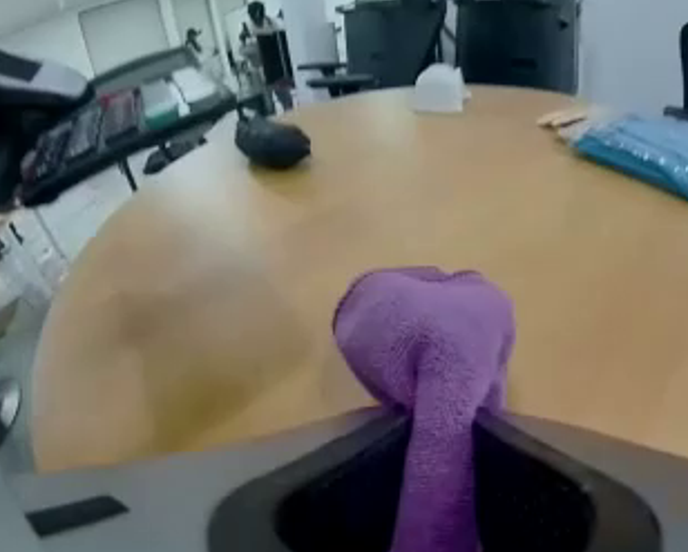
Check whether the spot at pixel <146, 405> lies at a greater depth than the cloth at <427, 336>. yes
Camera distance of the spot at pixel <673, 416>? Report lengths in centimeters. 12.7 cm or so.
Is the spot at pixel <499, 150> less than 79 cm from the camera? yes
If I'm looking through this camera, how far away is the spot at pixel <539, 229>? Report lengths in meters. 0.273 m from the camera.
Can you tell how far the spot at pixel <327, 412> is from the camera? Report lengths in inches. I'd say 7.7 in.
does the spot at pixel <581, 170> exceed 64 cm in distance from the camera no
